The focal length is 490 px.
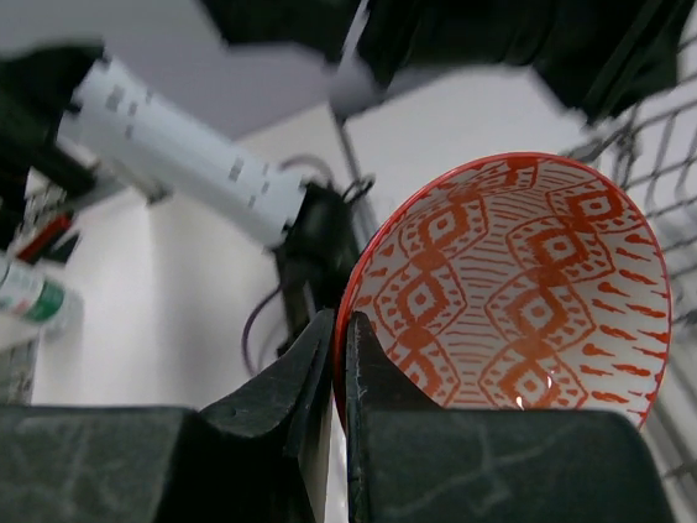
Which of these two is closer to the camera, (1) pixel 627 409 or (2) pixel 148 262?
(1) pixel 627 409

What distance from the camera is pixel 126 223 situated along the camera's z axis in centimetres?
77.3

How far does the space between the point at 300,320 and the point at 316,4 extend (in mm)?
422

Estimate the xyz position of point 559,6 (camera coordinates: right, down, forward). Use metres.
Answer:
(0.097, -0.117, 0.219)

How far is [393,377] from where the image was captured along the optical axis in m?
0.092

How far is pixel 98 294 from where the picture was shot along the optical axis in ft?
2.353

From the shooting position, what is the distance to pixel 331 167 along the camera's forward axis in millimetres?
665

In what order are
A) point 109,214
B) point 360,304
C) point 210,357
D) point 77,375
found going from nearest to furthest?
1. point 360,304
2. point 210,357
3. point 77,375
4. point 109,214

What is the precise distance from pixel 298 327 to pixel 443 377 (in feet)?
1.370

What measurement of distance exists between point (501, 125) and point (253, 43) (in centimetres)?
44.1

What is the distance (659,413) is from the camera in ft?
1.322

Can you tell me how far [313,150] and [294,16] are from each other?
0.487 meters

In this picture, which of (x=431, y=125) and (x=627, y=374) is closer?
(x=627, y=374)

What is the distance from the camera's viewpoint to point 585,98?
25.7 centimetres

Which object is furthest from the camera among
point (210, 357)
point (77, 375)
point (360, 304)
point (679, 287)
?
point (77, 375)

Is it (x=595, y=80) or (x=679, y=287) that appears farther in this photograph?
(x=679, y=287)

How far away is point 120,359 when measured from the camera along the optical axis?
25.46 inches

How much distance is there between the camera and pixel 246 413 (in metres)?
0.074

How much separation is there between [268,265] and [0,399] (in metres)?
0.440

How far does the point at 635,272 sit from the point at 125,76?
0.380m

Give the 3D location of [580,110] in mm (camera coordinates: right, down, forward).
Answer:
(128, -83, 264)

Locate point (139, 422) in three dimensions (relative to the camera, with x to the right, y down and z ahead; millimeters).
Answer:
(-14, 11, 33)

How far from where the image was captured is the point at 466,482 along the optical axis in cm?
3.0
